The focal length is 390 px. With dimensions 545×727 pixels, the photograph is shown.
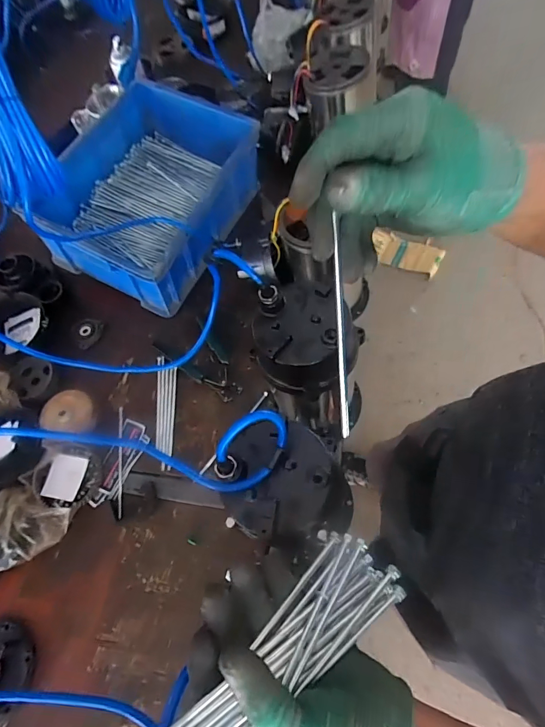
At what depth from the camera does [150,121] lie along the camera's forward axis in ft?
2.857

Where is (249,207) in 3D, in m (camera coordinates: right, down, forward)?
(-0.046, -0.313, 0.820)

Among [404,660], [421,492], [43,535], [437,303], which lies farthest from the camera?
[437,303]

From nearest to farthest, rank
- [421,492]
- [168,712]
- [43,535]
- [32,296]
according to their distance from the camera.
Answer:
[168,712] < [421,492] < [43,535] < [32,296]

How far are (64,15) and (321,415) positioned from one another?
138.5 centimetres

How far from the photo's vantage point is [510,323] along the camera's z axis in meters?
1.473

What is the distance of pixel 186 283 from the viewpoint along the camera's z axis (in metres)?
0.775

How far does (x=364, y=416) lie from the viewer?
140.1 cm

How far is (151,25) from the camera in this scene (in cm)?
110.5

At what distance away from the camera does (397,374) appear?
57.92 inches

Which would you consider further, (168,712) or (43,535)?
(43,535)

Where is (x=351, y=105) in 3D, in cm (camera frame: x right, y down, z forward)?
(17.6, -57.2, 92.2)

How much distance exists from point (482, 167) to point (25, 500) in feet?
2.292

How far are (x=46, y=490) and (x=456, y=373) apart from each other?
138.4cm

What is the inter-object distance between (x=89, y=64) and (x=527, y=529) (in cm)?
163.2

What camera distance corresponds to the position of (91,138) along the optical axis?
79.2 centimetres

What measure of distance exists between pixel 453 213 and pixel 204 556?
1.763 ft

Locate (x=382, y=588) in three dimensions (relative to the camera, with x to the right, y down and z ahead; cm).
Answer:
(8.2, 17.0, 27.9)

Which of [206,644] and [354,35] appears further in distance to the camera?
[354,35]

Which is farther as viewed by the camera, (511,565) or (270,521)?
(270,521)

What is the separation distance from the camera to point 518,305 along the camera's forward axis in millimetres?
1466

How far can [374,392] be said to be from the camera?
4.726ft

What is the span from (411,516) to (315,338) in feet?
0.677
